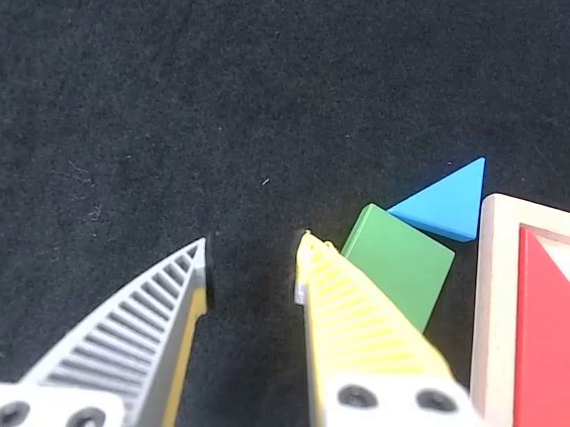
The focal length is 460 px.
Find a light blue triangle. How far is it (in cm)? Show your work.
Location: (444, 206)
Edge pixels: (435, 183), (467, 240)
Apparent size = √((467 − 435)² + (240 − 183)²) = 65 px
Real size ≈ 2.4 cm
Distance from the camera = focal length × real size / apparent size = 460 × 2.4 / 65 = 17.0 cm
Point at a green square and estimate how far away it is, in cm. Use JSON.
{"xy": [399, 263], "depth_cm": 15.8}
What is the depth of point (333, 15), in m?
0.20
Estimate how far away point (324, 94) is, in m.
0.19
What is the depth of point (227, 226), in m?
0.17
